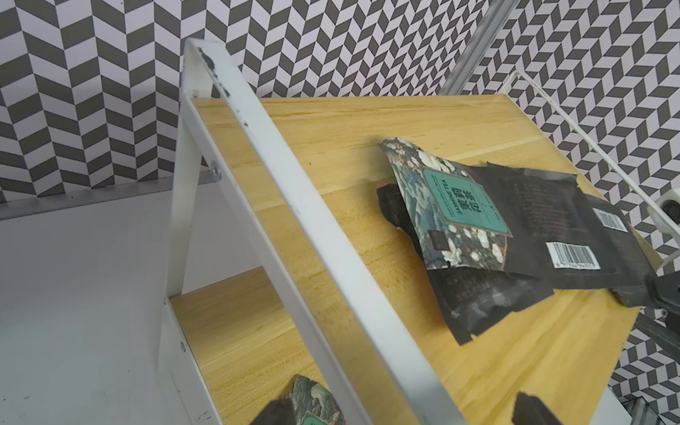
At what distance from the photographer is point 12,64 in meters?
0.340

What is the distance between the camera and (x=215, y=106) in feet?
0.479

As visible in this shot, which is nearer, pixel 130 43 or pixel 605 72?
pixel 130 43

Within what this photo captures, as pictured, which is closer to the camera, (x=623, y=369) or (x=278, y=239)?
(x=278, y=239)

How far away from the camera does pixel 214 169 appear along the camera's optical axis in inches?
5.48

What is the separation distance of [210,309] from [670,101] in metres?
0.707

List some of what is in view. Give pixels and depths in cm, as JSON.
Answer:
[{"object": "jasmine sachet", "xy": [448, 211], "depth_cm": 16.3}]

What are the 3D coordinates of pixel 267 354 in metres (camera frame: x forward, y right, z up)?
(0.269, -0.052, -0.100)

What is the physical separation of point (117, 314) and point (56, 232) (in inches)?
4.74

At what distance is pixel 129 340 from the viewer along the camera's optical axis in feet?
1.266

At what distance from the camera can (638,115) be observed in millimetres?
527

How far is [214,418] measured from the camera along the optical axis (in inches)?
9.32

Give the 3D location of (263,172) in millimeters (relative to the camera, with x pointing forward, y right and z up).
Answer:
(136, -28, 14)

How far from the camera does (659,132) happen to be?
510 millimetres

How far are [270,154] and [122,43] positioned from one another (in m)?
0.348

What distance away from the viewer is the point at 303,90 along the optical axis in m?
0.556

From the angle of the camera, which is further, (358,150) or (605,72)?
(605,72)

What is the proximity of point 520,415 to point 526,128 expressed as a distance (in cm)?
27.6
